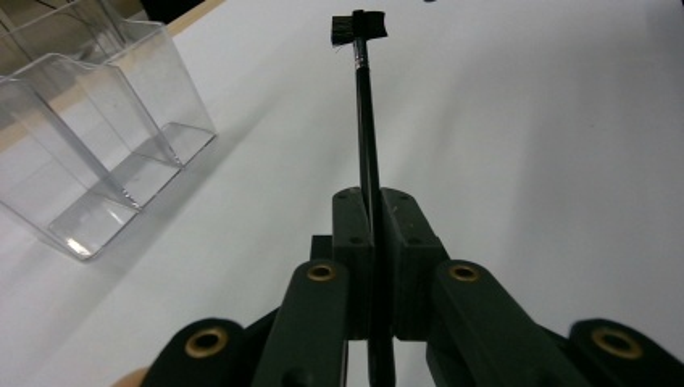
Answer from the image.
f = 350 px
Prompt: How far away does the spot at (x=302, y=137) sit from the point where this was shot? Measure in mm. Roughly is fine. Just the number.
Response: 259

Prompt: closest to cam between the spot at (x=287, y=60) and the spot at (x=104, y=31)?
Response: spot at (x=104, y=31)

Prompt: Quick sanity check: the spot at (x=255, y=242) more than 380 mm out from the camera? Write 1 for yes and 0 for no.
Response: 0

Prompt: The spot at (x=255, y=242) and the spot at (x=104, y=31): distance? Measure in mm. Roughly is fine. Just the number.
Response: 177

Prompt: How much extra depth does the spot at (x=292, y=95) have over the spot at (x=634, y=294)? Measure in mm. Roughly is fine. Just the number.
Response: 146

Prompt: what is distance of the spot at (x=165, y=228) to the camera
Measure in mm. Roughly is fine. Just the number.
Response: 217

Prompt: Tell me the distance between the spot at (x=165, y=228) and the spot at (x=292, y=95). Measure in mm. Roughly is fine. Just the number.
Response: 150

